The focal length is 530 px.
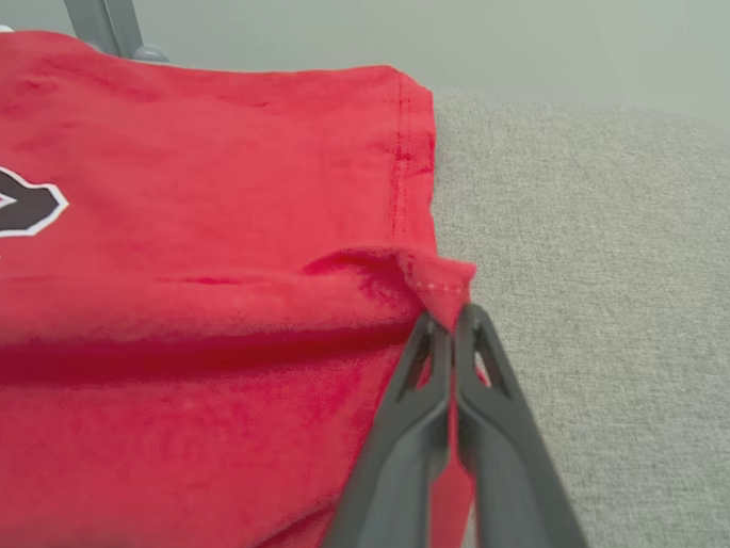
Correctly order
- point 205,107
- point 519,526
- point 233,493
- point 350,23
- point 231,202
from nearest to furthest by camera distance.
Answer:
point 519,526 → point 233,493 → point 231,202 → point 205,107 → point 350,23

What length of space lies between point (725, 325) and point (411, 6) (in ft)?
1.71

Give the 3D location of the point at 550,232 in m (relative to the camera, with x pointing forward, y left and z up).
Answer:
(0.221, -0.081, 0.018)

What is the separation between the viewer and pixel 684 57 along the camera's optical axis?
1.963 ft

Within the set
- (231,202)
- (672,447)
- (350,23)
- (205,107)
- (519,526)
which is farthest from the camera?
(350,23)

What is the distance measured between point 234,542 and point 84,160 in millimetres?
173

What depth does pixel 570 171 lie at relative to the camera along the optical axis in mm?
262

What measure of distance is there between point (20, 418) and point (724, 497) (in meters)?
0.19

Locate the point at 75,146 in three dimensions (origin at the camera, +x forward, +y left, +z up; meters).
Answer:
(0.235, 0.120, 0.053)

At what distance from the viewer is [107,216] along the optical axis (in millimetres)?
204

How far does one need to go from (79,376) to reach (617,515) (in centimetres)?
14.5

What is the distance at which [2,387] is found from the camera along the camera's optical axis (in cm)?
14.0

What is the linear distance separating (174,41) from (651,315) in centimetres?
62.9

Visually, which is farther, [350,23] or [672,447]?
[350,23]

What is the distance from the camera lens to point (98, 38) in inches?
25.46

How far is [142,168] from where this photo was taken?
0.23m

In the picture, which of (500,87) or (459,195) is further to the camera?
(500,87)

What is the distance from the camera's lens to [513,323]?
7.19 inches

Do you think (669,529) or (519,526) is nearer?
(519,526)

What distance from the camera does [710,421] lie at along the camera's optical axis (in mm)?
157

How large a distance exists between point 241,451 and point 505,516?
0.270ft

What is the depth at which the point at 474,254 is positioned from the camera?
208 mm

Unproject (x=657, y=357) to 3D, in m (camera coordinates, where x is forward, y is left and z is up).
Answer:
(0.174, -0.103, -0.030)
